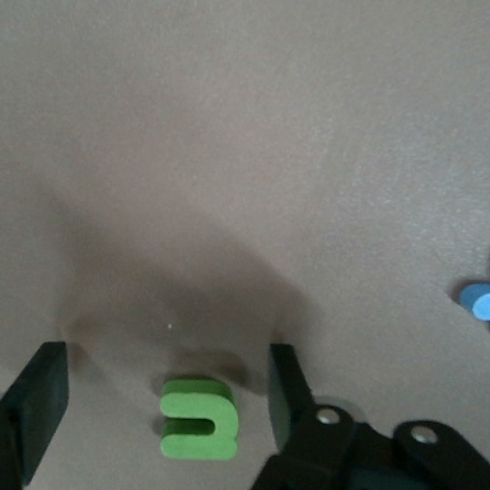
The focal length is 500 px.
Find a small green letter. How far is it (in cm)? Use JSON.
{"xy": [200, 429], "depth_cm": 15.2}
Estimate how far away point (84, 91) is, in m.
0.140
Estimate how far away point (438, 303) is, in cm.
14.8
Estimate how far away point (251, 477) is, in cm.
16.1
